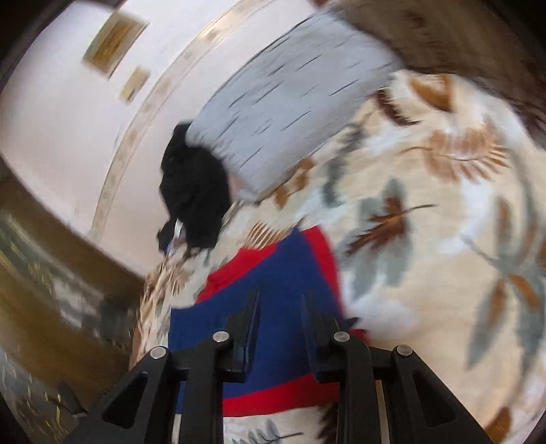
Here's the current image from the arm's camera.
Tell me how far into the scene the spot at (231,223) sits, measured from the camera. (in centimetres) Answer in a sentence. The distance between the lens and the spot at (231,223) is 57.8 cm.
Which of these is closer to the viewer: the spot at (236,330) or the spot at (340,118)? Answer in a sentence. When the spot at (236,330) and the spot at (340,118) are compared by distance to the camera, the closer is the spot at (236,330).
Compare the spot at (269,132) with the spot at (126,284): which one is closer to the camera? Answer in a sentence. Checking the spot at (269,132) against the spot at (126,284), the one with less depth is the spot at (269,132).
